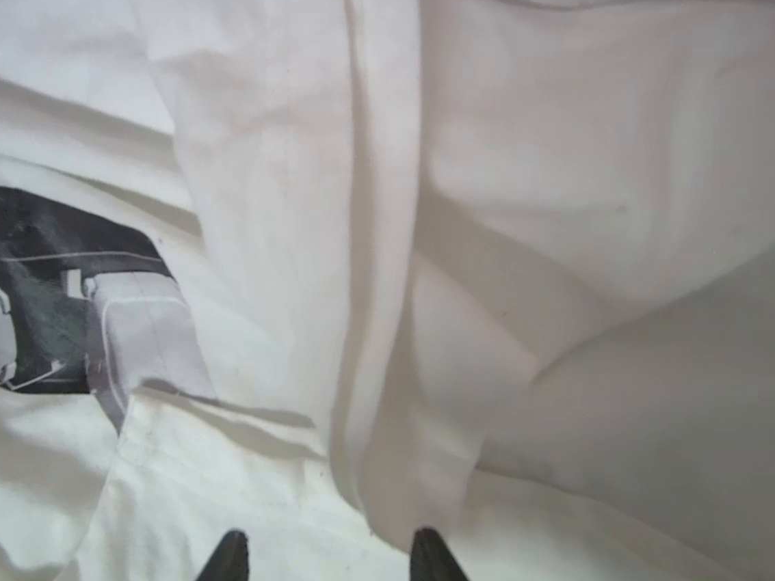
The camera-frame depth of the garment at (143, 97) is 140 mm.
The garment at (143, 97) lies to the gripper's left.
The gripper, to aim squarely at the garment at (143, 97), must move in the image up.
